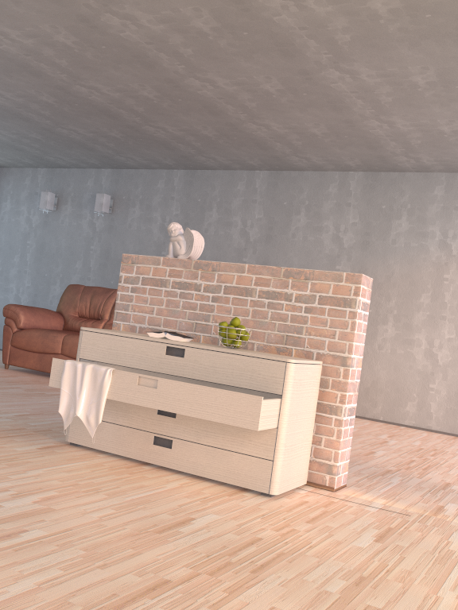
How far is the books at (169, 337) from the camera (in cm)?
357.8
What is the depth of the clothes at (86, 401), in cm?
334.2
